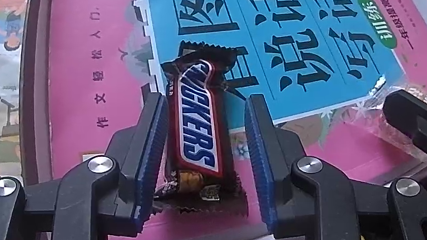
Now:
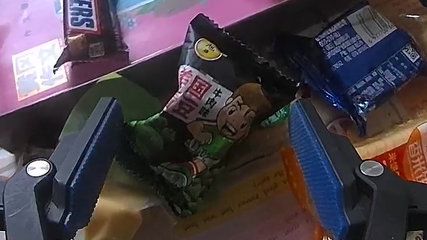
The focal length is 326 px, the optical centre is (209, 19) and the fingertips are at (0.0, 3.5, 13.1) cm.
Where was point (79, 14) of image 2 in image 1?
[196, 142]
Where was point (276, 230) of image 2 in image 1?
out of view
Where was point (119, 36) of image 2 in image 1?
[238, 180]
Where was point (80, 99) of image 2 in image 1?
out of view
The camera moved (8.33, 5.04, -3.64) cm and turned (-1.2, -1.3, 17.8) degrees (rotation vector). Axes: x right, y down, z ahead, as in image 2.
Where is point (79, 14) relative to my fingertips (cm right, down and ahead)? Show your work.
Same point in image 1: (196, 142)
Lens distortion: small
With the camera's turn undone = (196, 142) rotated by (1.2, 1.3, -17.8) degrees = (240, 131)
Disparity in x = 240 - 79 = 161 px
Pixels from centre = 240 - 209 = 31 px
Depth = (focal length × move right - pixels from centre × move ahead) / disparity = (326 × 8.33 - 31 × (-3.64)) / 161 = (2715.58 - (-112.84)) / 161 = 2828.42 / 161 = 17.6 cm
Right of the camera ≈ -7.4 cm
Down from the camera ≈ -0.3 cm
Offset = (right, down, depth) - fingertips = (-7.4, -0.3, 17.6) - (0.0, 3.5, 13.1) = (-7.4, -3.8, 4.5) cm
Between the fingers? no
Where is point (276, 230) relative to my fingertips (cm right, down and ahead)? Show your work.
Same point in image 1: out of view, so can't triangulate
Depth ≈ 12.1 cm
Right of the camera ≈ 3.0 cm
Down from the camera ≈ 9.4 cm
Offset = (right, down, depth) - fingertips = (3.0, 9.4, 12.1) - (0.0, 3.5, 13.1) = (3.0, 5.9, -1.0) cm
Between the fingers? no
